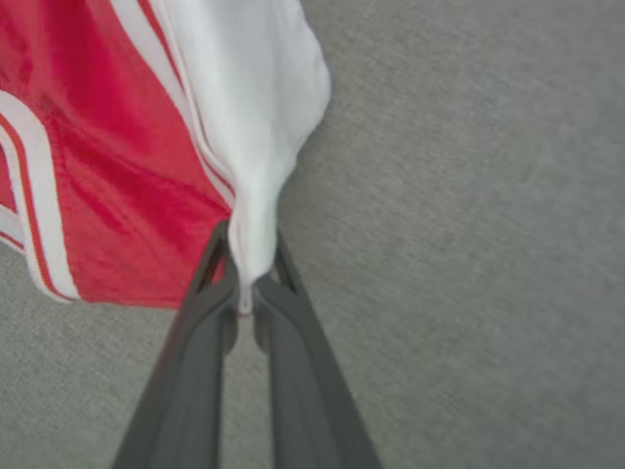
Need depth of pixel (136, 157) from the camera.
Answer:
0.149 metres.
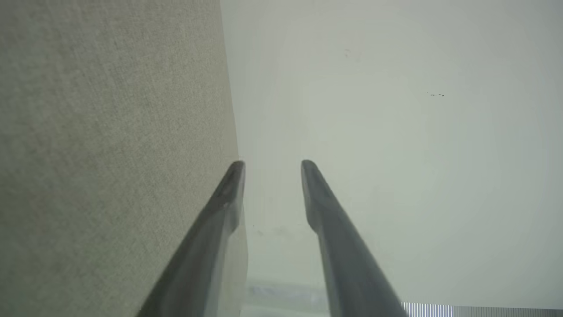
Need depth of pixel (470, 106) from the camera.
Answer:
0.570 metres.
